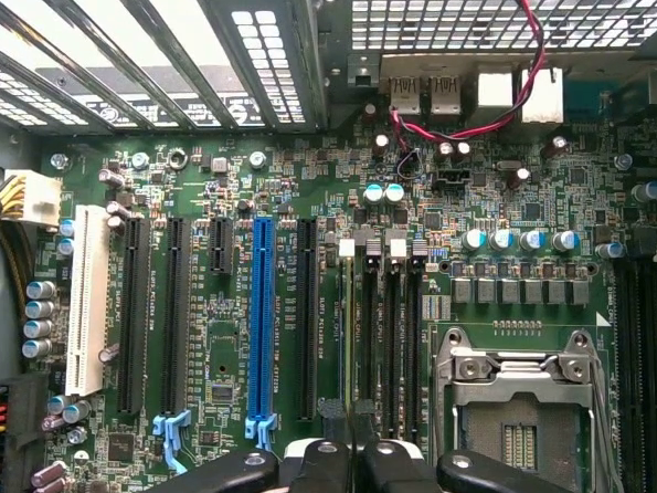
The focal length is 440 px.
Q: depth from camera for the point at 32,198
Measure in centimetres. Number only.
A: 19.6
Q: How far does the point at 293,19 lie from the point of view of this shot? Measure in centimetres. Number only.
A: 12.0
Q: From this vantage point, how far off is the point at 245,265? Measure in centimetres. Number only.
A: 20.8
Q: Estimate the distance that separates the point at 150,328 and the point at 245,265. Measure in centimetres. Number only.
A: 5.5
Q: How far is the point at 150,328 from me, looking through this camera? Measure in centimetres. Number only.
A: 20.6
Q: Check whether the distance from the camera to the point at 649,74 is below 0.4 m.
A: Yep.
